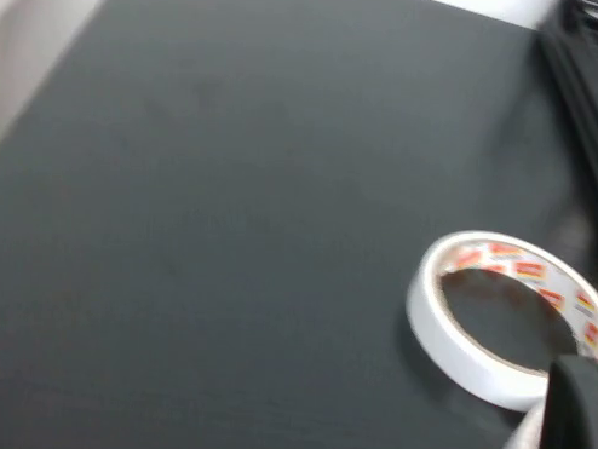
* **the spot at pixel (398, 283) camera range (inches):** 13.9
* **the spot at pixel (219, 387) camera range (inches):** 11.1
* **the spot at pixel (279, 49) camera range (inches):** 20.0
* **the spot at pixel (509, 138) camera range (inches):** 19.2
